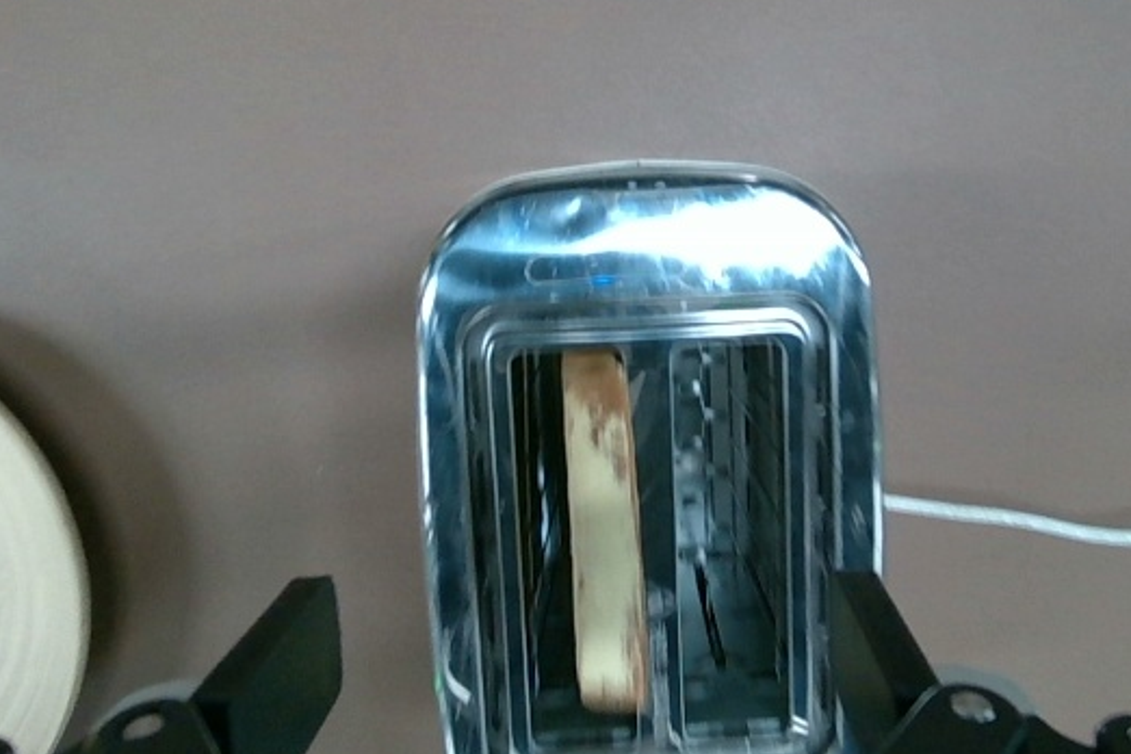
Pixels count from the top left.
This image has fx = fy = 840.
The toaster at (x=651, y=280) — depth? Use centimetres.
26.7 centimetres

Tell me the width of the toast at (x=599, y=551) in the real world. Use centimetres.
2.3 centimetres

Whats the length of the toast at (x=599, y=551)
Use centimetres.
12.4 centimetres

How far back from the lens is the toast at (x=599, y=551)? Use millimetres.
274 millimetres

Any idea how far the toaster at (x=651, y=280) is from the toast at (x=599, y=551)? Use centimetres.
9.0 centimetres

